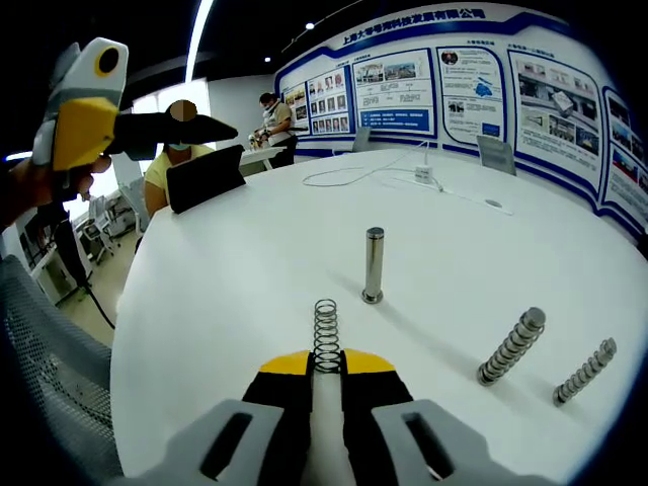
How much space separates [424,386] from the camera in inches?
3.72

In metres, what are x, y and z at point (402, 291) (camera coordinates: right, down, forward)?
(0.061, 0.033, 0.164)

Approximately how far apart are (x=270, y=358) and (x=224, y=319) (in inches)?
2.25

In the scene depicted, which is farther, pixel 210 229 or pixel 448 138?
pixel 448 138

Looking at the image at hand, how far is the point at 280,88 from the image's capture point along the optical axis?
11.204 ft

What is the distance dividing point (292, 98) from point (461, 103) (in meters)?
3.160

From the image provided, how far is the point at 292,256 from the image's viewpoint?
22.2cm

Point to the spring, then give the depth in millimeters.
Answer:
(325, 339), 132 millimeters

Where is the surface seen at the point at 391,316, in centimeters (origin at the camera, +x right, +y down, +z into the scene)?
(4.6, 4.7, 14.4)

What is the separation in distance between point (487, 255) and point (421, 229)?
9.1 centimetres

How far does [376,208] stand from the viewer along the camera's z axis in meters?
0.318

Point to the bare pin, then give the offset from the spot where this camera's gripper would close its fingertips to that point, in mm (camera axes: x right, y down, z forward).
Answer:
[374, 265], offset (27, -52, 15)

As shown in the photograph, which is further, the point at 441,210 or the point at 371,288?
the point at 441,210

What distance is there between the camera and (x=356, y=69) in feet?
6.591

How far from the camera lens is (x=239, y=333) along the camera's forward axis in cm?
13.9

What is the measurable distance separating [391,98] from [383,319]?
8.616ft

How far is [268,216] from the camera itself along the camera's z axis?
32.9cm

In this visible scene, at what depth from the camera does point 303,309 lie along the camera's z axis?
0.519ft

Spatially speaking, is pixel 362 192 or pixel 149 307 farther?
pixel 362 192
